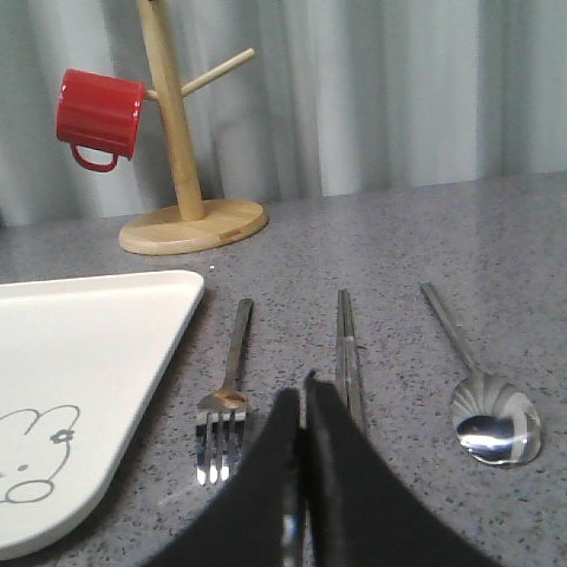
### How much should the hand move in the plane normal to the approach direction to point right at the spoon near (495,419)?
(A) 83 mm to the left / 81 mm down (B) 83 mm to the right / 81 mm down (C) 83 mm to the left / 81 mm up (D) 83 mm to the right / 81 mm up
(B)

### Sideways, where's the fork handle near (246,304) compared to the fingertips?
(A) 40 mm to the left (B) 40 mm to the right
(A)

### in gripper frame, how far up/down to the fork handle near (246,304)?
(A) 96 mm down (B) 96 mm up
(A)

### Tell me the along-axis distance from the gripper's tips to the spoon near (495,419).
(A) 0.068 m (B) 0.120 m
(B)

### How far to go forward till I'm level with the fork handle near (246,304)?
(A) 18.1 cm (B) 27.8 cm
(B)

